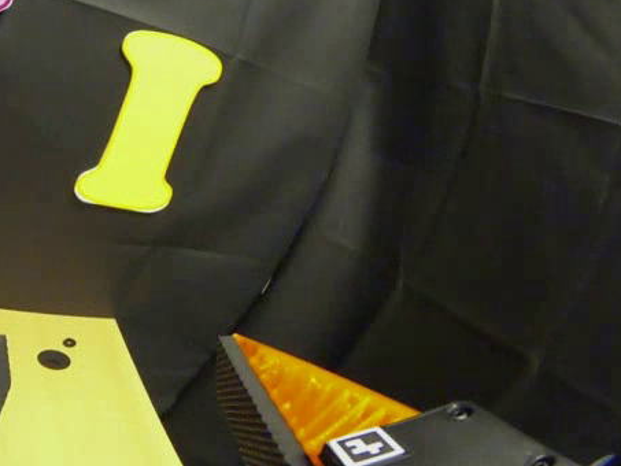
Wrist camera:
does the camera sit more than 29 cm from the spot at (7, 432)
Yes.
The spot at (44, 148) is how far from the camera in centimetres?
Approx. 53.8 cm.
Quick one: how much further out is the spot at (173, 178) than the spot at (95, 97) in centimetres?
Approx. 17.0 cm.
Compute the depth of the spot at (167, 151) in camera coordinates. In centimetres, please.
Approx. 67.5 cm.
